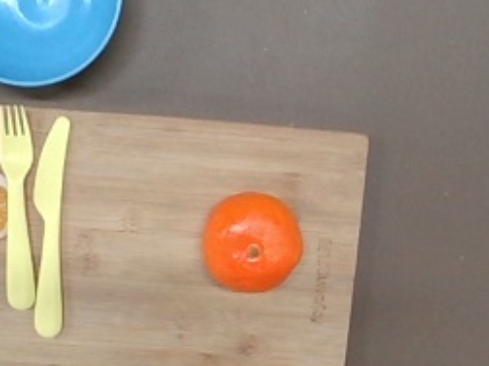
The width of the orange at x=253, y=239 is 2.8 in.
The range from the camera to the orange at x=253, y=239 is 21.1 in.
